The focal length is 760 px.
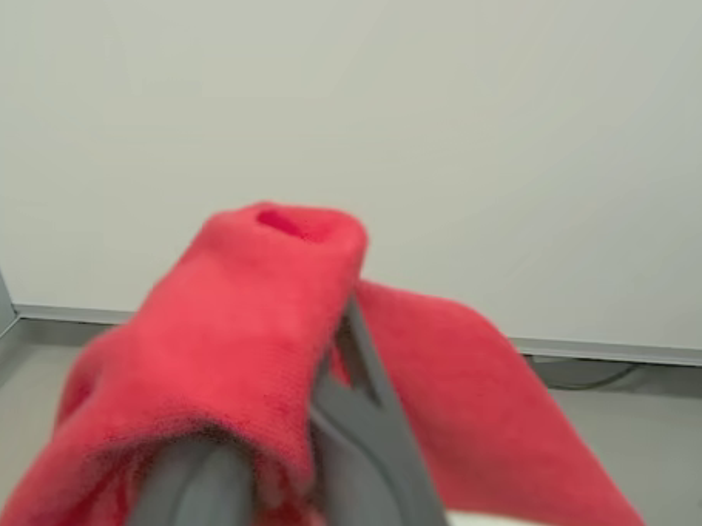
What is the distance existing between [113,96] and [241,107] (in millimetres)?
138

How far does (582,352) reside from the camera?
78.7 cm

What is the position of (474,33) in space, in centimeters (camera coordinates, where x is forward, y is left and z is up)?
(63.7, -10.2, 19.3)

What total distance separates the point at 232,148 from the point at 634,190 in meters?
0.378

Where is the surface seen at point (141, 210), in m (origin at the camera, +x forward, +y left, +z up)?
(0.814, 0.232, 0.058)

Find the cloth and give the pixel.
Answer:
(238, 367)

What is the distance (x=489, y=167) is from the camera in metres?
0.700

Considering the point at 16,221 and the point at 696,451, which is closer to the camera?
the point at 696,451

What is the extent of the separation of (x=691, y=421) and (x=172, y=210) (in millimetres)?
579

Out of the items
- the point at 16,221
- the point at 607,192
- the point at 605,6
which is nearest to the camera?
the point at 605,6

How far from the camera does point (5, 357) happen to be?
97.7 centimetres

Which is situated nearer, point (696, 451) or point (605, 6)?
point (605, 6)

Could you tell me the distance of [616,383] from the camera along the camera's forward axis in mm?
843

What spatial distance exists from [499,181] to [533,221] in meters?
0.052

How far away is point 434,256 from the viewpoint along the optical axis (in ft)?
2.510

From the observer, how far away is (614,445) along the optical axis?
764 mm

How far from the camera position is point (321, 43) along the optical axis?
26.36 inches

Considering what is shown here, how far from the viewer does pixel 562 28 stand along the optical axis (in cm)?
62.1
